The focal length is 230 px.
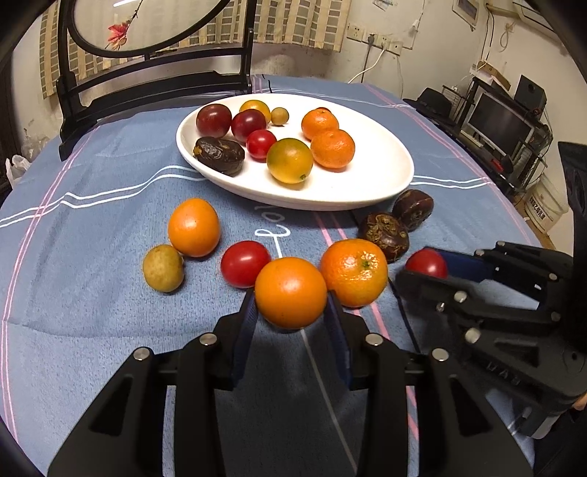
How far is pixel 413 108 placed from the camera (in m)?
0.47

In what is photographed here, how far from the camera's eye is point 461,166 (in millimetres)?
307

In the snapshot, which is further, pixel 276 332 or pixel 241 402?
pixel 276 332

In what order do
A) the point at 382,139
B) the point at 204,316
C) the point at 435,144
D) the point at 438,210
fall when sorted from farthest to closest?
the point at 435,144 > the point at 382,139 > the point at 438,210 > the point at 204,316

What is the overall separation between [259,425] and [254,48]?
116.5cm

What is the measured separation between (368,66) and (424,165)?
101.5 centimetres

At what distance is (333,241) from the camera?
0.552 feet

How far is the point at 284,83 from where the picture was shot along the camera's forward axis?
44.3 cm

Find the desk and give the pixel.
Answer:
[92,312]

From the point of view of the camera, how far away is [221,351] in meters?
0.07

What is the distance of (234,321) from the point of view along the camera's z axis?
0.09m

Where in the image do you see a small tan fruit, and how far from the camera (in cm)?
[163,268], 11.5 cm

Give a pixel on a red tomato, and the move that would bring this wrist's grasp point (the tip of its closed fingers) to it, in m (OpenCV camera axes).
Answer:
[245, 263], offset (-0.024, -0.023, -0.010)

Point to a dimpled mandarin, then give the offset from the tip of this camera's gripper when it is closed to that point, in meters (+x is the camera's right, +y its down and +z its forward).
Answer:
[354, 272], offset (0.036, -0.017, -0.010)

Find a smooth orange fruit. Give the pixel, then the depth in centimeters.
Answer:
(291, 292), 10.1 centimeters

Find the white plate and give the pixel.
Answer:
[367,191]

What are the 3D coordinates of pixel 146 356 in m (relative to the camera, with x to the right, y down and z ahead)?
(-0.052, 0.042, 0.062)

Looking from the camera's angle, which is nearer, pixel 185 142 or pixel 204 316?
pixel 204 316

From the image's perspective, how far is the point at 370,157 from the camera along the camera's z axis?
252mm

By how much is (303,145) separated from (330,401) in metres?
0.18

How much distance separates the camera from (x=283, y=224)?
17.2 centimetres

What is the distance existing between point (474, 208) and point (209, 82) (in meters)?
0.46

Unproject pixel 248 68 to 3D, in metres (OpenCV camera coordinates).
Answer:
(-0.071, -0.291, 0.293)
